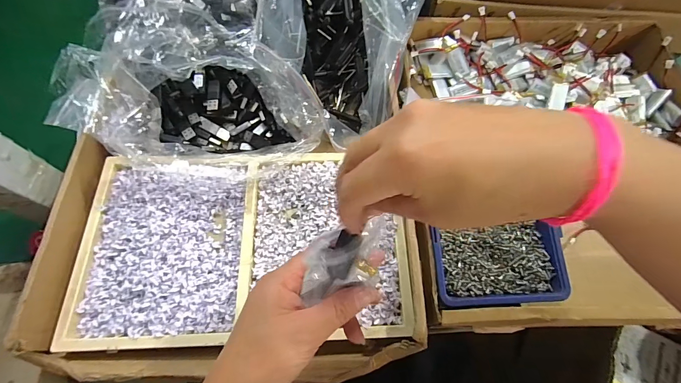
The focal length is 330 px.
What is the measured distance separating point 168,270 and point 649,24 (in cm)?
66.3

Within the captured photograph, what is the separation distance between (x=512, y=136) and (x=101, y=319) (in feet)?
1.21

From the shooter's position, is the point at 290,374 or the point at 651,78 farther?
the point at 651,78

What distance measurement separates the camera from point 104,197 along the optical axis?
35.5 centimetres

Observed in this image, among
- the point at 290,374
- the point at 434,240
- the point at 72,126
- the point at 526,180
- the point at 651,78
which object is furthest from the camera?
the point at 651,78

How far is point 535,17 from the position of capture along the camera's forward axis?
1.415 feet

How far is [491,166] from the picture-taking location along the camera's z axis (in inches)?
5.35

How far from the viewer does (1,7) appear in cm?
54.9

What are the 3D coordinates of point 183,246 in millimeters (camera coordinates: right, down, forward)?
(-159, 55, 341)

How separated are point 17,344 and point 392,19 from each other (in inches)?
17.79

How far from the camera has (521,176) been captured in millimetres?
136

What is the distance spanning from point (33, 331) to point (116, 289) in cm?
6.4

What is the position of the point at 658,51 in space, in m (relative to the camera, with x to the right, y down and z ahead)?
(0.418, -0.184, 0.429)

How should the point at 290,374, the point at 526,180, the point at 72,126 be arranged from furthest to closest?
1. the point at 72,126
2. the point at 290,374
3. the point at 526,180

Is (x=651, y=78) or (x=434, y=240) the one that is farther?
(x=651, y=78)

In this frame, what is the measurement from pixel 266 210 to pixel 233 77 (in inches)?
6.88

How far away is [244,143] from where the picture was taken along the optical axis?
408mm

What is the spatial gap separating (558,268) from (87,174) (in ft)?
1.58

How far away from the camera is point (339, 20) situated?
412 mm

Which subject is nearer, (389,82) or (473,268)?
(473,268)

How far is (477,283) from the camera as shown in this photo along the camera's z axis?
1.043 ft

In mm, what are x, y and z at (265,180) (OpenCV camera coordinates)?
(-85, -13, 378)

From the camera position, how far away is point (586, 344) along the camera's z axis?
1.596 feet
